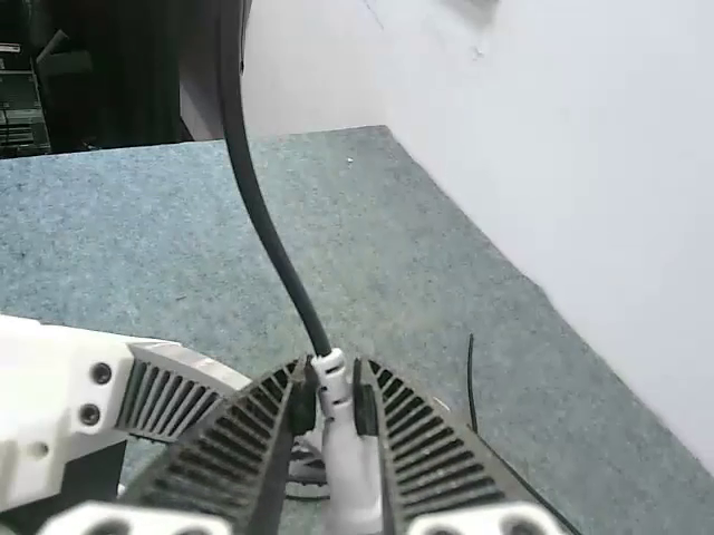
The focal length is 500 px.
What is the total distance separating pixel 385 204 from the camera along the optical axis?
2.217ft

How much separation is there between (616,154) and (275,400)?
0.506 metres

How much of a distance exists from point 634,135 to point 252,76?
100.3 cm

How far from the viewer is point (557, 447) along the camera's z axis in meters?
0.468

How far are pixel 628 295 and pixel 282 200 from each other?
408 millimetres

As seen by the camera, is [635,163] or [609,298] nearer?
[635,163]

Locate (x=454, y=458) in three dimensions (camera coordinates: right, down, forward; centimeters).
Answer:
(1.5, 3.3, 8.7)

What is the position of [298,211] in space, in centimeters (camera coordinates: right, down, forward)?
(-8.7, -7.1, 62.4)

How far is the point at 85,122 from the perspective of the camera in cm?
129.3

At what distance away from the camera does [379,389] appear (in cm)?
11.0

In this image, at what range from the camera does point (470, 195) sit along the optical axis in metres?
0.691

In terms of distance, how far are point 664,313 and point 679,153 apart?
15.4 cm

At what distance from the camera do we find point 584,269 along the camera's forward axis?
0.562m

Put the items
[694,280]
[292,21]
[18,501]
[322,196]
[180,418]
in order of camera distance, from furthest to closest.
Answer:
[292,21], [322,196], [694,280], [180,418], [18,501]

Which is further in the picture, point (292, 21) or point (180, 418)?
point (292, 21)

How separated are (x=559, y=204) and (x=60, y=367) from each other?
549mm

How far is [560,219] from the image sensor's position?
57.7 centimetres

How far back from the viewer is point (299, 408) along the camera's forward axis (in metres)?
0.112

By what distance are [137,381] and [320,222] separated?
0.501m

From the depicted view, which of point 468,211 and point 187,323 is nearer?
point 187,323

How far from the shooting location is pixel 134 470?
0.369m

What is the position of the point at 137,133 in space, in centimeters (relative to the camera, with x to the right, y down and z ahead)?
(-58.9, -34.6, 129.3)

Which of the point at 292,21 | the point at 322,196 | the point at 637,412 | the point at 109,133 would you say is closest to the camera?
the point at 637,412
